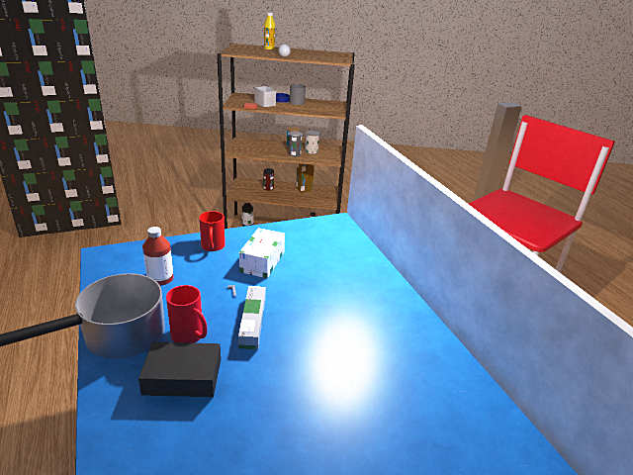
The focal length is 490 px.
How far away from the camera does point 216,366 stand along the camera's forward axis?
0.954m

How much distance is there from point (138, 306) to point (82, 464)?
0.398m

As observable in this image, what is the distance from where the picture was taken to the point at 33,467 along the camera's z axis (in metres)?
1.576

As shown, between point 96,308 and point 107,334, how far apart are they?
144 mm

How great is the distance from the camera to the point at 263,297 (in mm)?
1148

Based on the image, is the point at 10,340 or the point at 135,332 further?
the point at 135,332

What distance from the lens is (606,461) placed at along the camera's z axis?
797 millimetres

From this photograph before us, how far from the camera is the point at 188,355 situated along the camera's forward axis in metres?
0.963

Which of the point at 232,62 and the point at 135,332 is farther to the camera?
the point at 232,62

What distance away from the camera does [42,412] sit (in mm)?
1755

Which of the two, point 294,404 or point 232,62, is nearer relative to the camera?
point 294,404

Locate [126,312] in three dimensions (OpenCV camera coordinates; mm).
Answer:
(-437, 171, 1122)

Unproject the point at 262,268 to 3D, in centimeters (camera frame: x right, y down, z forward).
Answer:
(-13.9, 8.0, 126.0)

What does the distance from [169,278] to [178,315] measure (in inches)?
9.51

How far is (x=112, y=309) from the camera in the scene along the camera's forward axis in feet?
3.680

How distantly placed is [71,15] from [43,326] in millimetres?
1898

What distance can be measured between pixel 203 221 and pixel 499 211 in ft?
5.079

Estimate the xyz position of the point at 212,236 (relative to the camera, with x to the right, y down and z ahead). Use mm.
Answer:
(-279, -4, 1306)

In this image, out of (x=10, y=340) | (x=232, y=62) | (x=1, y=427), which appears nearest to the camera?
(x=10, y=340)

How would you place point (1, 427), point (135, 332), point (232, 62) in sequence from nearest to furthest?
point (135, 332) → point (1, 427) → point (232, 62)

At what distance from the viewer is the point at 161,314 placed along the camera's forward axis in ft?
3.443

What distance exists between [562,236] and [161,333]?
5.934 ft

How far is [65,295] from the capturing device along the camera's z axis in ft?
7.571
